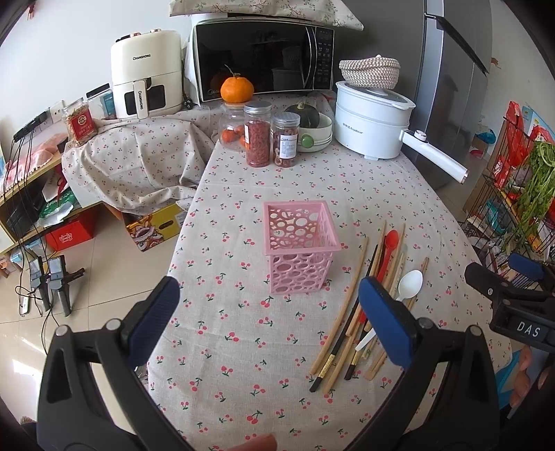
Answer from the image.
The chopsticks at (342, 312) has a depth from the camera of 0.245 metres.
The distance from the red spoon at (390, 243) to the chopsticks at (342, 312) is 0.157 metres.
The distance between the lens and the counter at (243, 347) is 0.218 metres.
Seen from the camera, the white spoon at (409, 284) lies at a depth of 0.255 metres.
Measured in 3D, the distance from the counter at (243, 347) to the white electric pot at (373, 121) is 0.533 metres.
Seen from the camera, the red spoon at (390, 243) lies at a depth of 0.320 metres.
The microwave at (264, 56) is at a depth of 0.491 metres.
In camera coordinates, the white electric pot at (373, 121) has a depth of 0.441 metres.
